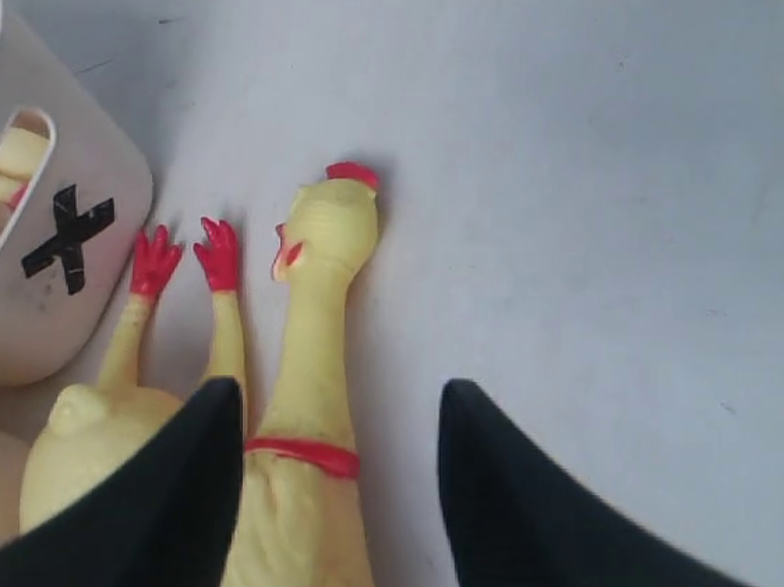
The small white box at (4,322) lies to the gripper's left.
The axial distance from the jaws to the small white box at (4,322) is 0.19 meters.
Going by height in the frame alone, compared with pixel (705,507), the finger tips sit higher.
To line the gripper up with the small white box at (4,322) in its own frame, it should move 0.15 meters to the left and 0.07 meters down.
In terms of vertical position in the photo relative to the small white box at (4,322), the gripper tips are further down.
